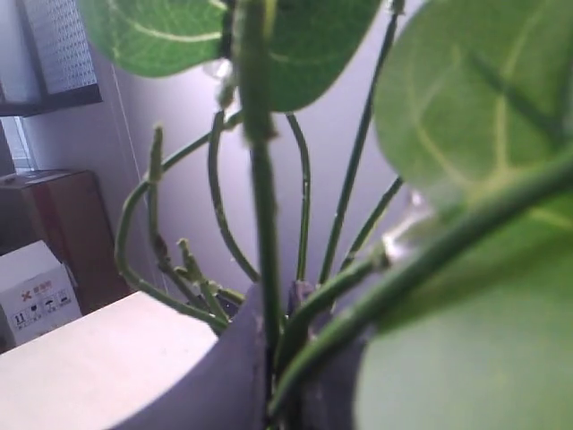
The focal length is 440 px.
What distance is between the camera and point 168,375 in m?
0.602

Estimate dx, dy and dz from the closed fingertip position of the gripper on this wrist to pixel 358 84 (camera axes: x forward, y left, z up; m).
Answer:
(0.709, -0.138, 0.243)

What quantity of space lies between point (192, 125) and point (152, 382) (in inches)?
33.74

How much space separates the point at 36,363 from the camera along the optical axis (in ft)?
2.262

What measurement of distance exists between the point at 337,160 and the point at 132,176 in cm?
95.9

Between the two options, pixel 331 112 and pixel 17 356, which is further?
pixel 331 112

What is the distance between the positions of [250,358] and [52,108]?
6.697 ft

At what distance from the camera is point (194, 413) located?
6.2cm

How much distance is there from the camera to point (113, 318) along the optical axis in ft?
2.651

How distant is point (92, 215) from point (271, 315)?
5.994 feet

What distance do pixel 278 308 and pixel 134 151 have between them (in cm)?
155.4

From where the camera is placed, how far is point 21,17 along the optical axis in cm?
180.0

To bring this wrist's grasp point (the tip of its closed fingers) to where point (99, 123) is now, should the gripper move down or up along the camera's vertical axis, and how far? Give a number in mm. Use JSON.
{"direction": "up", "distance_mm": 307}

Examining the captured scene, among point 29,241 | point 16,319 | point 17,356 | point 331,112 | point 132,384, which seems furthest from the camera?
point 29,241

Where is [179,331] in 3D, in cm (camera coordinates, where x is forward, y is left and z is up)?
(71.9, 17.1, -21.7)

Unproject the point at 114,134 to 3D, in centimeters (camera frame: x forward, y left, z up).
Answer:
(161.2, 62.1, 22.6)

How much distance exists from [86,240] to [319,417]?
1.844m

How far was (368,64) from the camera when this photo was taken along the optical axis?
0.805 m

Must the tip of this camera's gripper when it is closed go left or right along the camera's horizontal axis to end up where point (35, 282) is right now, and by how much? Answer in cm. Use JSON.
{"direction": "left", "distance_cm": 83.9}

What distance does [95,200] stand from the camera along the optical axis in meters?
1.772

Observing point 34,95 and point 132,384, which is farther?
point 34,95

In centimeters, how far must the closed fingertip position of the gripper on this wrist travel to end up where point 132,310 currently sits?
78.6

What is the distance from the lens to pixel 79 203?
171.4 cm

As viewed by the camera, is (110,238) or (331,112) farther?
(110,238)

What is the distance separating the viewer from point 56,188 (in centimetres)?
164.9

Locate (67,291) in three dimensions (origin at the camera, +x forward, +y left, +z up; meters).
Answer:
(1.589, 0.777, -0.338)

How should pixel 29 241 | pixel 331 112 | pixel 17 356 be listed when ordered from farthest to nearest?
pixel 29 241 > pixel 331 112 > pixel 17 356
